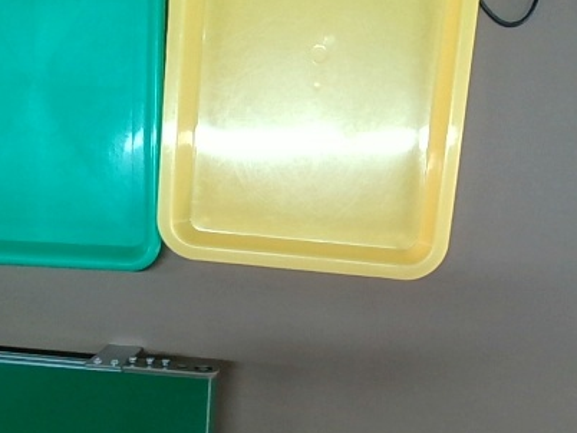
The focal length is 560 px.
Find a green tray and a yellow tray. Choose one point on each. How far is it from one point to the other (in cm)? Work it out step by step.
Green tray: at (22, 32), depth ≈ 50.6 cm
Yellow tray: at (322, 39), depth ≈ 50.3 cm
Difference across the image ≈ 27.6 cm
Depth difference = 50.6 - 50.3 = 0.3 cm
Distance = sqrt(difference across the image^2 + depth difference^2) = sqrt(27.6^2 + 0.3^2) = 27.6 cm
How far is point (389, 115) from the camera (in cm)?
51.1
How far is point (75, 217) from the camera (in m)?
0.529
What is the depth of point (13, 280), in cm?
53.8
